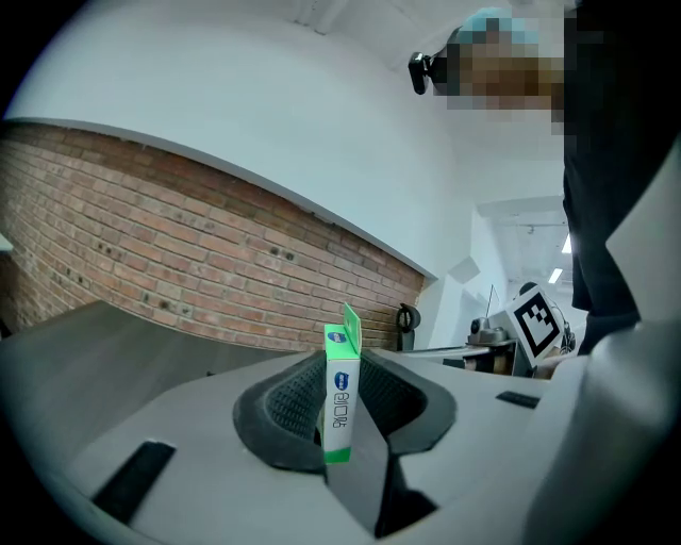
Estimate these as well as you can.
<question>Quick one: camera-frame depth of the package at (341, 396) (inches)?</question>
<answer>3.8 in.</answer>
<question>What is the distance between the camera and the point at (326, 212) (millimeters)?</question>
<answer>659 mm.</answer>
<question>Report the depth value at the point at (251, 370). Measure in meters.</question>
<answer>0.072 m.</answer>
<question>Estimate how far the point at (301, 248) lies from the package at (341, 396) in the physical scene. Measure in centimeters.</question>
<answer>68.7 cm.</answer>
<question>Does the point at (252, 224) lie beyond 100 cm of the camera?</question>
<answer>No.</answer>
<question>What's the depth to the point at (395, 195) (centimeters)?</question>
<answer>83.8 cm.</answer>
